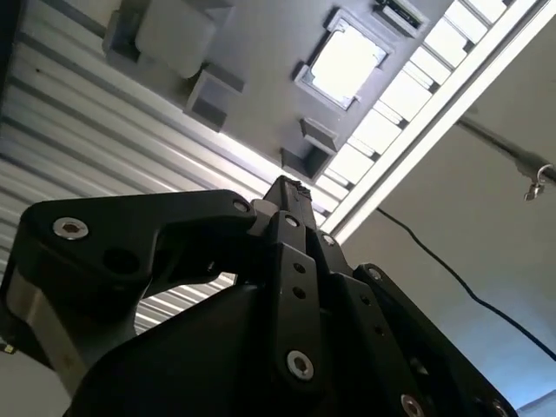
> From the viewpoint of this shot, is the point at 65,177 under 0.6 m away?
yes
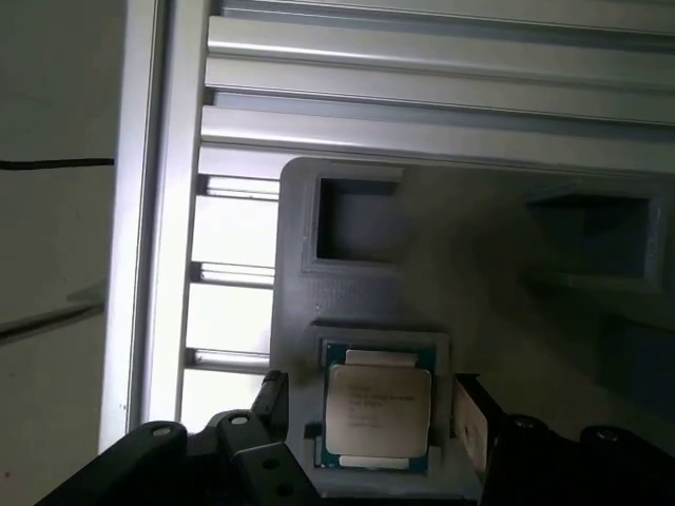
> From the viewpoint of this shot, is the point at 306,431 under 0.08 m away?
no
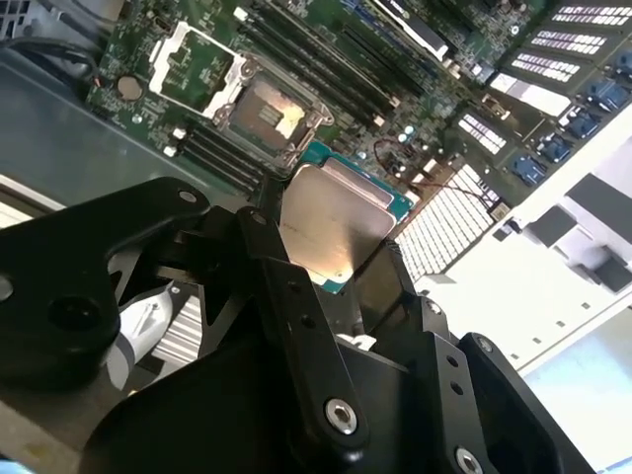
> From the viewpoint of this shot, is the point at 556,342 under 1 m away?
yes
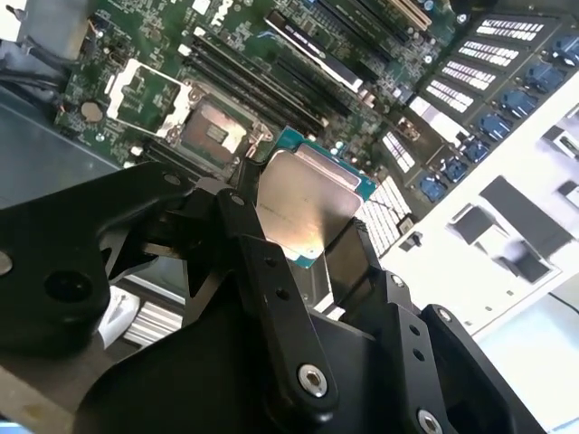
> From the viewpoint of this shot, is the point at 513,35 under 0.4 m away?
yes
